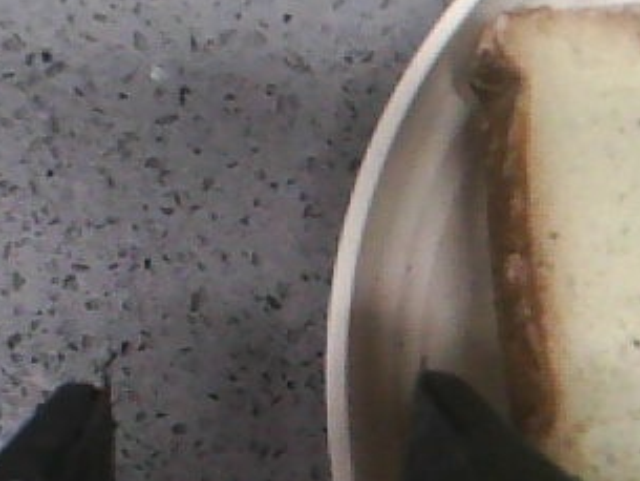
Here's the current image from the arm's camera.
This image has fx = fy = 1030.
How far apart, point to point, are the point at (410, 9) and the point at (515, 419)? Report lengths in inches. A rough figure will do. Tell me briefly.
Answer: Going straight from the point at (410, 9) to the point at (515, 419) covers 3 in.
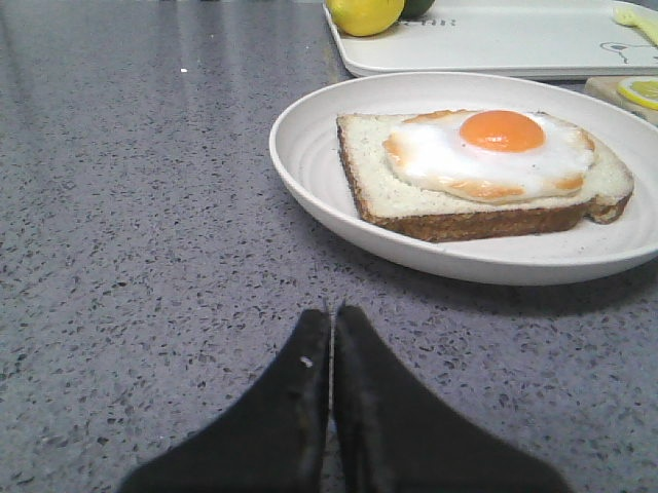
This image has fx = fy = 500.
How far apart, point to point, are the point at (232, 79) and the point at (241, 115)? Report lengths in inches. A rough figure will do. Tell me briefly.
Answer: Going straight from the point at (232, 79) to the point at (241, 115) covers 3 in.
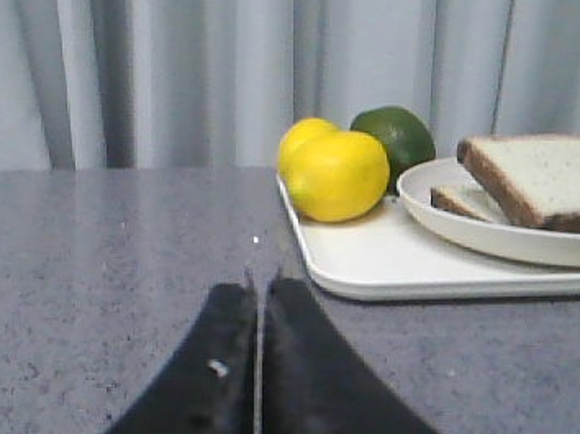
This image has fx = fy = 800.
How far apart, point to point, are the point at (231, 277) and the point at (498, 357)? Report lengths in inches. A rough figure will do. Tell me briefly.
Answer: Going straight from the point at (231, 277) to the point at (498, 357) covers 6 in.
